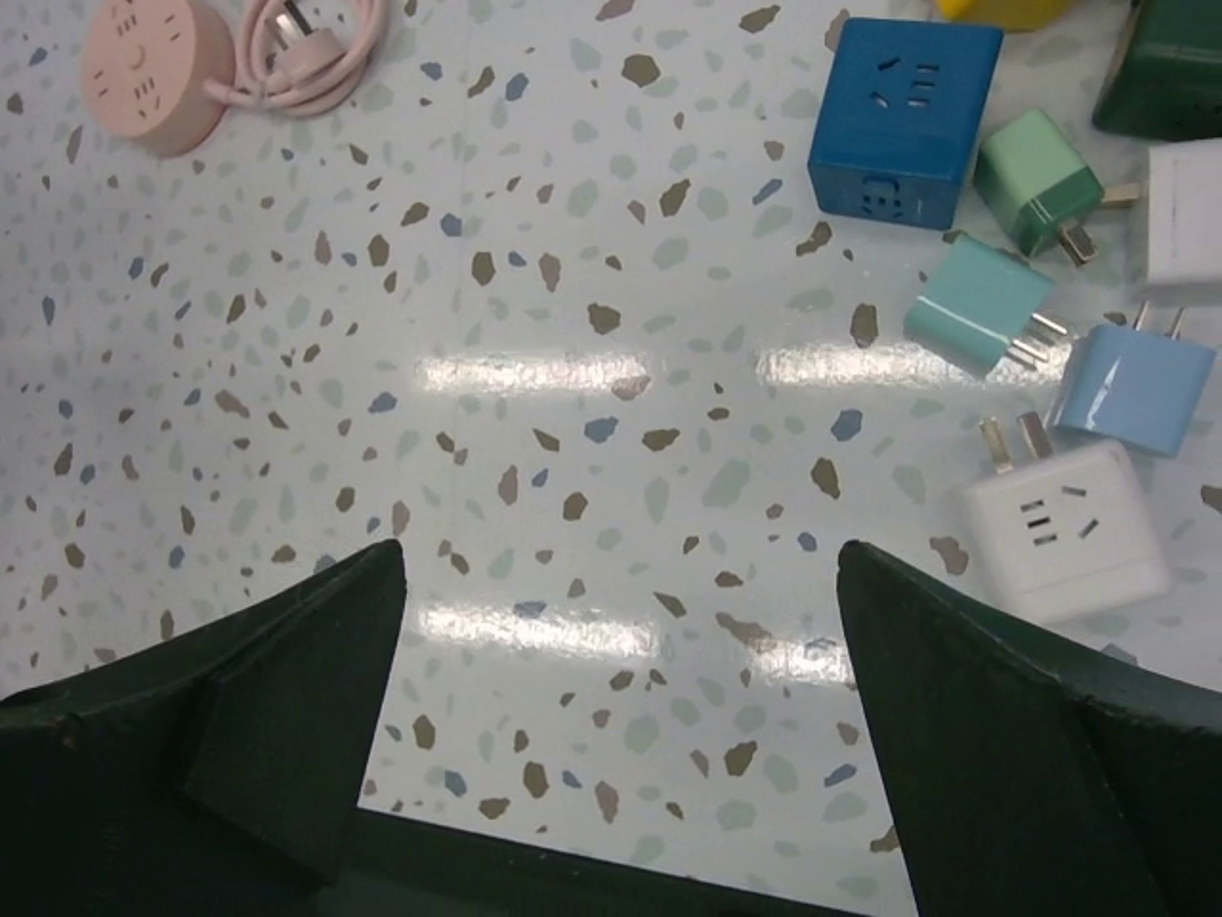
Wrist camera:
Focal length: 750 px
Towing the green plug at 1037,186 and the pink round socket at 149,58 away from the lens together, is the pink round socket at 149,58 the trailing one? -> no
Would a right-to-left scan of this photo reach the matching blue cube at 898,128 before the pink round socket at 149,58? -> yes
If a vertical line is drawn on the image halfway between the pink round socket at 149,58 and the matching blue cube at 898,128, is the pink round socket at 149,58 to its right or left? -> left
